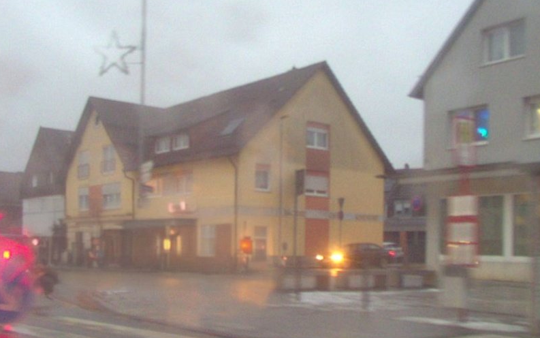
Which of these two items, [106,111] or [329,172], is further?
[106,111]

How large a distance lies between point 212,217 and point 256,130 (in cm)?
551

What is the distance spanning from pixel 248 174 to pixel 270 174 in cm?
163

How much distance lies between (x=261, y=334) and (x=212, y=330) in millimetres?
901

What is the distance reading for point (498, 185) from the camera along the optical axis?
24.7 meters

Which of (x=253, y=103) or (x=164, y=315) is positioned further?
(x=253, y=103)

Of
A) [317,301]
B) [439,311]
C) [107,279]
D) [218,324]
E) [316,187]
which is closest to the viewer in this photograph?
[218,324]

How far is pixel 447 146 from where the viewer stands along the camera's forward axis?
86.6 feet

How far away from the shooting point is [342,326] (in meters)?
9.87

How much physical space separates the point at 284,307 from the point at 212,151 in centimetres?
2703

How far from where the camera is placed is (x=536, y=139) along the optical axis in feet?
77.7

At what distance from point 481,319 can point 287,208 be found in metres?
29.5

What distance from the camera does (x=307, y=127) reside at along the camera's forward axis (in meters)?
41.5

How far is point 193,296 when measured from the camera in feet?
45.4

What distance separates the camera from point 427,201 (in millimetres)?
29385

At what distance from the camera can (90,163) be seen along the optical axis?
5192 cm

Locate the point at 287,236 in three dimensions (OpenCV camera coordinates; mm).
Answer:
(984, 3800, 39529)

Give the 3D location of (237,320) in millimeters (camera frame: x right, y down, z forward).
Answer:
(-525, 2344, 10664)

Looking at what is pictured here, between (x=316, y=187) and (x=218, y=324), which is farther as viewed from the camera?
(x=316, y=187)

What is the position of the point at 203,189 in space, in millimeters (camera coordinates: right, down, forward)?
(-3910, 1204, 39919)

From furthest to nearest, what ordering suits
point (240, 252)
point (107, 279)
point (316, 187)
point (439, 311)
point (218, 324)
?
point (316, 187) → point (240, 252) → point (107, 279) → point (439, 311) → point (218, 324)

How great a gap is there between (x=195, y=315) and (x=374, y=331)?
3472mm

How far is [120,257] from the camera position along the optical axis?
1119 inches
